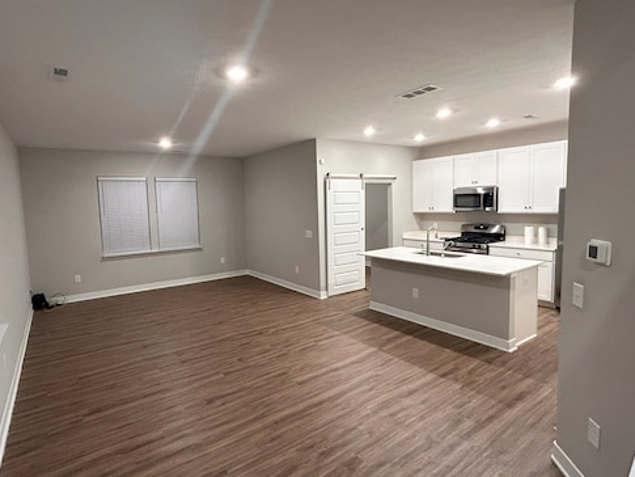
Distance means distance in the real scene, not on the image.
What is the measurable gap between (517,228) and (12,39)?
22.1ft

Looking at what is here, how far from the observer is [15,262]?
11.3 ft

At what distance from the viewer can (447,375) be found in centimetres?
323

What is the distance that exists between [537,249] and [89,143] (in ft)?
22.7

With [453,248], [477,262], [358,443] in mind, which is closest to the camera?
[358,443]

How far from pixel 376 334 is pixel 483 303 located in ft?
3.96

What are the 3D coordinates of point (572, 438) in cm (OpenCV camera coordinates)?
(141, 111, 211)

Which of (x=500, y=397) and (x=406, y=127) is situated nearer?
(x=500, y=397)

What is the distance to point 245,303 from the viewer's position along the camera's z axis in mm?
5459

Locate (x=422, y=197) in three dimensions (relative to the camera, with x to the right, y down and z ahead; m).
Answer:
(2.01, -0.83, 6.96)

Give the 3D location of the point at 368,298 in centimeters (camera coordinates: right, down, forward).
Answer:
(80, 98, 577)

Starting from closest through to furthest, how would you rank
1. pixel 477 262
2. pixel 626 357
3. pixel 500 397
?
1. pixel 626 357
2. pixel 500 397
3. pixel 477 262

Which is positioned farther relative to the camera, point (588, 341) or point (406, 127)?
point (406, 127)

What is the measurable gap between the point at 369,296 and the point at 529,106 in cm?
323

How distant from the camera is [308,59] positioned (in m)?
2.42

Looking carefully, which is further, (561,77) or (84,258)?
(84,258)

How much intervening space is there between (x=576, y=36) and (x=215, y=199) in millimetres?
6238

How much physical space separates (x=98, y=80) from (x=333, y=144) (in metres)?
3.74

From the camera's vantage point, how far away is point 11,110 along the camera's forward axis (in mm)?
3084

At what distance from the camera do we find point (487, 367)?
11.2ft

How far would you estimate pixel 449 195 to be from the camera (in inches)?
257

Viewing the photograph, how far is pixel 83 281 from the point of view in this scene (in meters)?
5.60

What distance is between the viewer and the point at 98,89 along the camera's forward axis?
2706 mm
